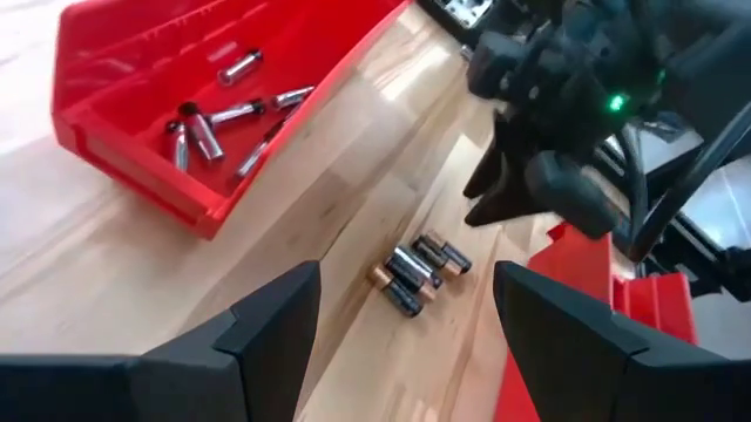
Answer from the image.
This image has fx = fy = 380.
**Question:** Camera-frame coordinates of the copper-and-black battery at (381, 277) (x forward, y right, z down), in inches?
**Answer:** (11.4, 0.1, 1.9)

